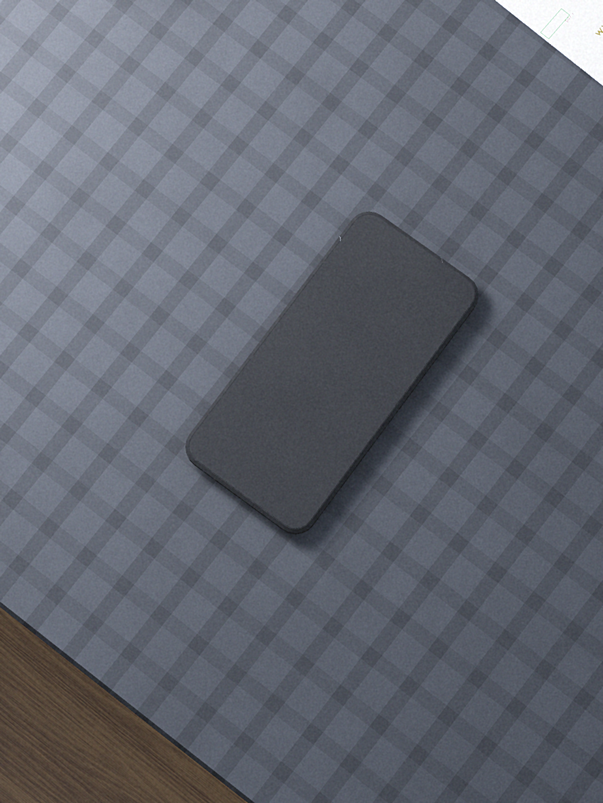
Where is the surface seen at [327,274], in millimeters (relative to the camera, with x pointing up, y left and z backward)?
(59, -12, -1050)

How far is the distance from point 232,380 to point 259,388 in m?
0.013

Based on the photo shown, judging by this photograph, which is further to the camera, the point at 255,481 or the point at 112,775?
the point at 112,775

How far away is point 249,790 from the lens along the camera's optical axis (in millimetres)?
1016

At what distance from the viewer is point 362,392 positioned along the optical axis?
1.040 m

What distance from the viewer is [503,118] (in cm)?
107.1

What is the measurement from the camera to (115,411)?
1048 mm

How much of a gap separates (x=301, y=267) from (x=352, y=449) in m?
0.091

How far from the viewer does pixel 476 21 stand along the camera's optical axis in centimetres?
108.0

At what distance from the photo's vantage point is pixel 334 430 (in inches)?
40.82

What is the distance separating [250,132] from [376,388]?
0.453 ft

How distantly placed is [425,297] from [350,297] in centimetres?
3.4

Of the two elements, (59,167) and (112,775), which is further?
(112,775)

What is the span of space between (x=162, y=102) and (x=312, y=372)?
0.494 feet

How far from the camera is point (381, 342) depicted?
1044 mm

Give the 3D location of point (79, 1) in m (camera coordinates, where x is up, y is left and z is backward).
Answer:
(0.191, 0.106, -1.085)

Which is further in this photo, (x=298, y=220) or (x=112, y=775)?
(x=112, y=775)

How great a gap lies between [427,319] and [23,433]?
0.635ft

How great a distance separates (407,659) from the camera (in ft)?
3.365

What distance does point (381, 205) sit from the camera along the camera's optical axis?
1064 mm

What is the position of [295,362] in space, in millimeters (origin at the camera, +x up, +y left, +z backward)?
(18, 3, -1043)
